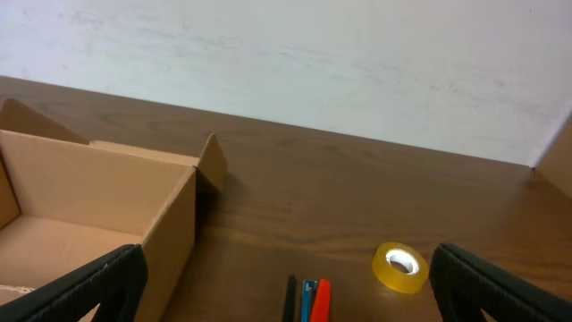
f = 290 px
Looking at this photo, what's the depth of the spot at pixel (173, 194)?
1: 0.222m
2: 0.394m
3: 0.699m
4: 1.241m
1
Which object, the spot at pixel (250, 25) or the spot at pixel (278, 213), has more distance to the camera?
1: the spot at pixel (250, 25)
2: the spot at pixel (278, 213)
1
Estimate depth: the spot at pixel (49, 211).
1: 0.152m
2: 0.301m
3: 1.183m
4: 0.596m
2
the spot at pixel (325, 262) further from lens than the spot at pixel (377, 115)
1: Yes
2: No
2
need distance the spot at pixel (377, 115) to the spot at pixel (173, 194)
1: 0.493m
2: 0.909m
1
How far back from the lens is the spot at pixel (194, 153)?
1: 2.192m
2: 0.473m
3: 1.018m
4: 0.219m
2
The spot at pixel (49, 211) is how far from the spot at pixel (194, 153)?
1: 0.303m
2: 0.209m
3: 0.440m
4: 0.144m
2
